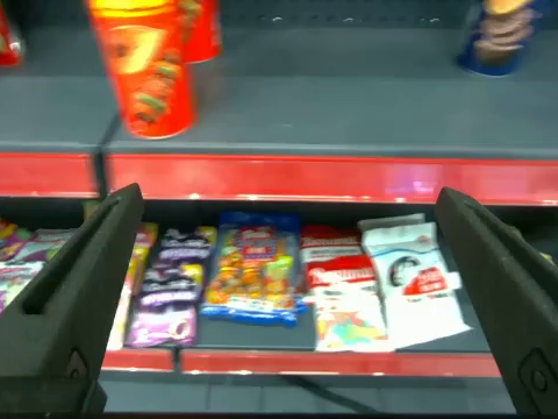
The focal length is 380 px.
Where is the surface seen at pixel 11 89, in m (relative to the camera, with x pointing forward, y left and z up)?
(0.399, 0.290, 0.130)

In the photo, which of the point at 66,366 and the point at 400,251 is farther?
the point at 400,251

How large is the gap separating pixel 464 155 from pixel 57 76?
433mm

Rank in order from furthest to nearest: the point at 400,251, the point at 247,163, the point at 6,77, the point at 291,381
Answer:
the point at 291,381
the point at 400,251
the point at 6,77
the point at 247,163

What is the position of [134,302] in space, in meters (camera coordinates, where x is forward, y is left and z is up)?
(0.656, 0.256, -0.163)

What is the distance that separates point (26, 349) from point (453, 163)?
335mm

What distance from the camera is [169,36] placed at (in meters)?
0.290

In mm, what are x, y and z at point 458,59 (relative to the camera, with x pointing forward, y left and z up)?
(468, -214, 179)

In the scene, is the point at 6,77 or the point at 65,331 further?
the point at 6,77

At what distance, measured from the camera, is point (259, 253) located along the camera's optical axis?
71.0cm

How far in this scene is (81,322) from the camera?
82 mm

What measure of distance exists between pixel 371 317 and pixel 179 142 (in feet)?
1.521

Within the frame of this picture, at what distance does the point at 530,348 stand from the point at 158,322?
62.3 centimetres

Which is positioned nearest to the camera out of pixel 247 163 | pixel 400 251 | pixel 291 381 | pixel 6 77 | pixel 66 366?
pixel 66 366

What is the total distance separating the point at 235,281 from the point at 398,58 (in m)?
0.430

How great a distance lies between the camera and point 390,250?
704 millimetres

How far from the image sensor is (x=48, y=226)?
765 millimetres

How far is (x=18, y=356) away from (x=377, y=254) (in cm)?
67.4

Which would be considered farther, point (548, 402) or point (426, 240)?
point (426, 240)

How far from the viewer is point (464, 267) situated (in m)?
0.115

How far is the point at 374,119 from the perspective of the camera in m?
0.375

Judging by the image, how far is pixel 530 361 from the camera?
8.5cm

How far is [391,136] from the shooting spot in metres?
0.354
